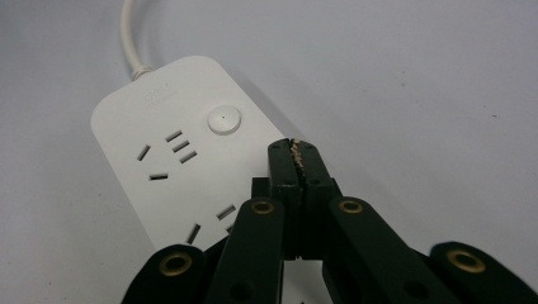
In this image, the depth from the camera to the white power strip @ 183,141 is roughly 117 mm.
